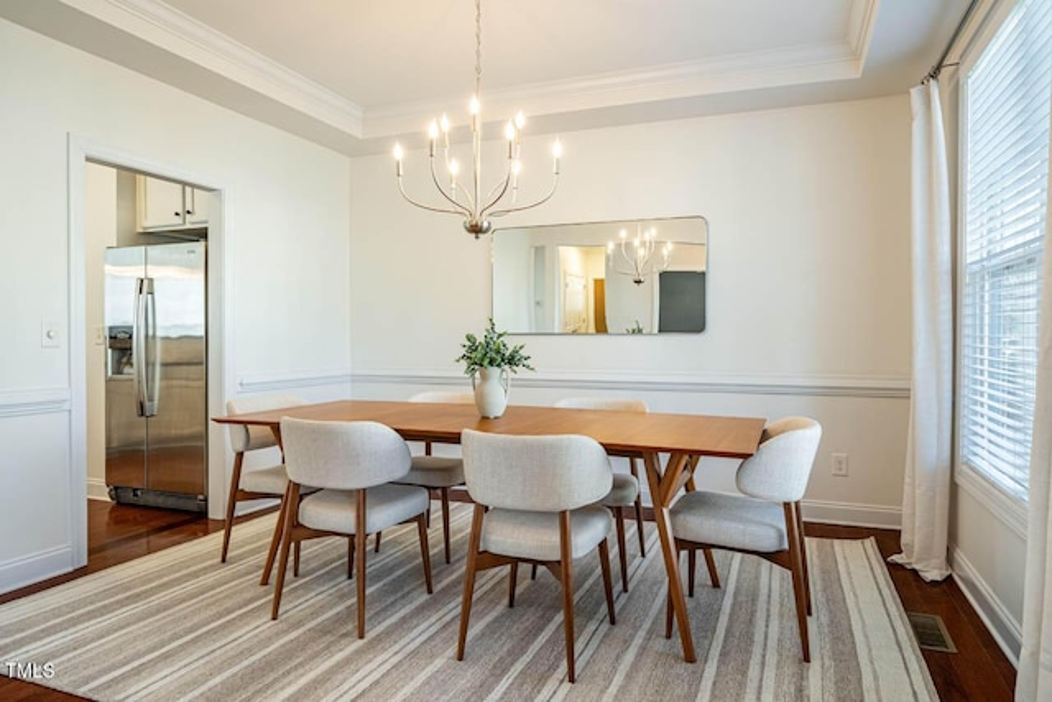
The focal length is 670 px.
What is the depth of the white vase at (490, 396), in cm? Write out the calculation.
Endpoints: (490, 367), (490, 419)
Real size: about 22.6 cm
Size in pixels = 419 - 367 = 52 px
Distance from the camera = focal length * real size / size in pixels = 670 * 22.6 / 52 = 291.2 cm
